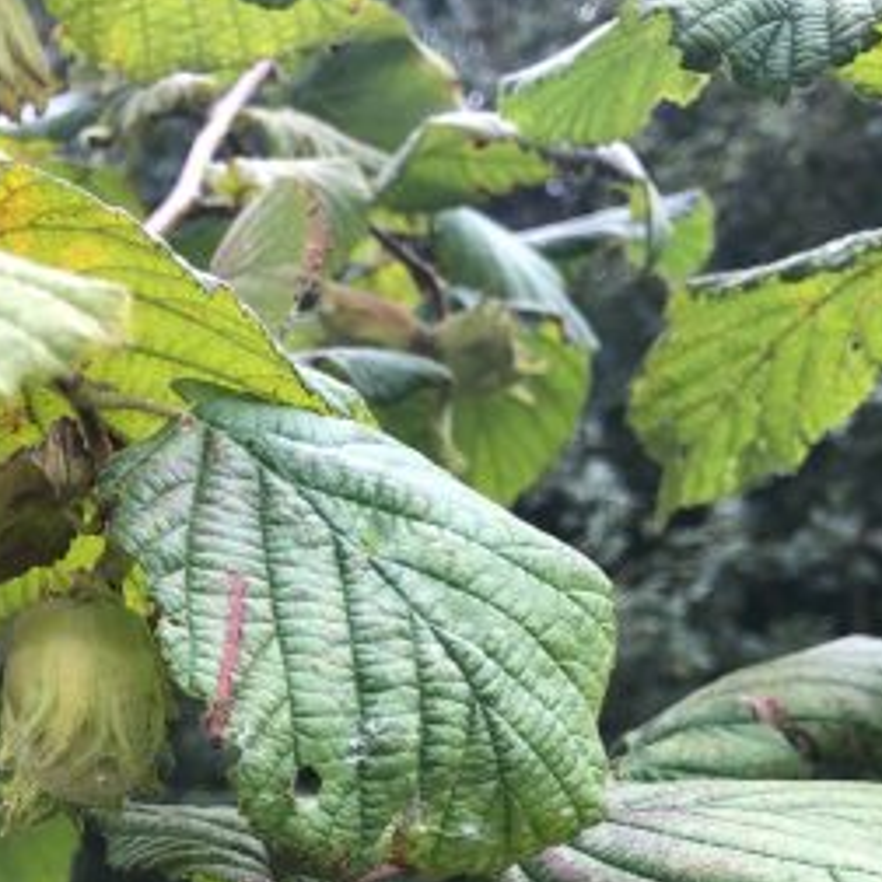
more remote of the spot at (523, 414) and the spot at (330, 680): the spot at (523, 414)
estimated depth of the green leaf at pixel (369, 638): 360 millimetres
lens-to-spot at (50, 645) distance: 365 millimetres
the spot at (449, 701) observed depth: 358 millimetres
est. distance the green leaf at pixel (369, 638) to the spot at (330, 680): 8 millimetres
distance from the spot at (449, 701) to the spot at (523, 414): 401 millimetres
